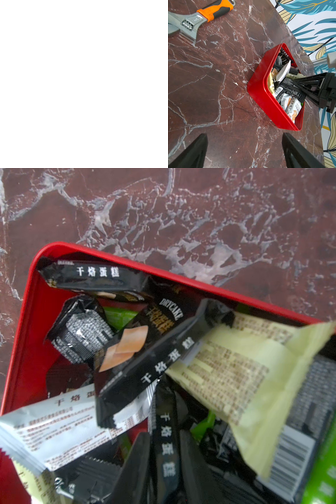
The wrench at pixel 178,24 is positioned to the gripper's left.
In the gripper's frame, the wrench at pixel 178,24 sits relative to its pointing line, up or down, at 0.10 m up.
